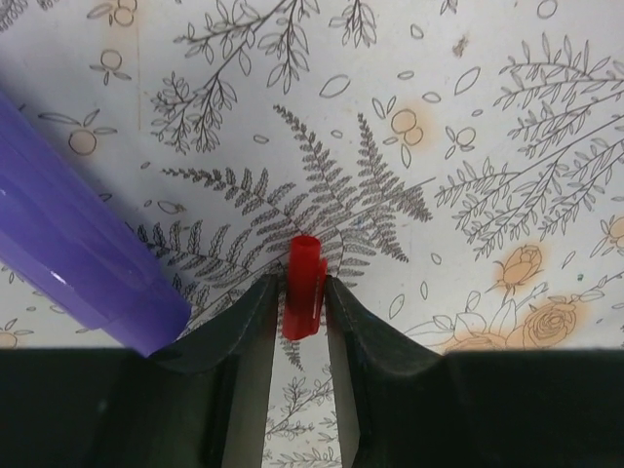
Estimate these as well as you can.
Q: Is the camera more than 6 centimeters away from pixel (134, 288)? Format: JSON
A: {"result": true}
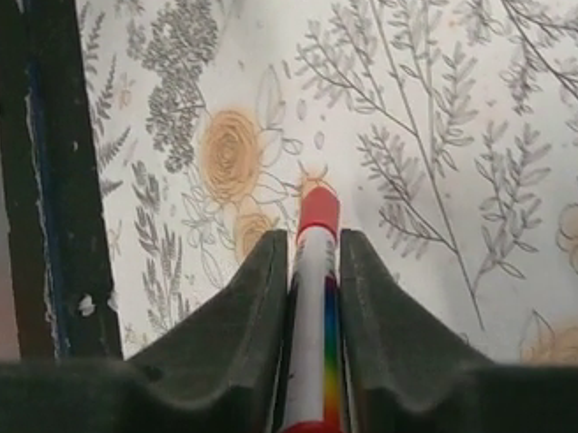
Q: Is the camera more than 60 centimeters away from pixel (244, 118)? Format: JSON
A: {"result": false}
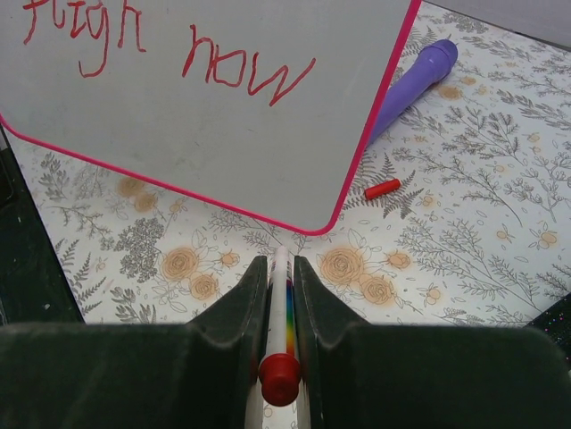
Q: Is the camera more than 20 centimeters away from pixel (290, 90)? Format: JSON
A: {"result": true}
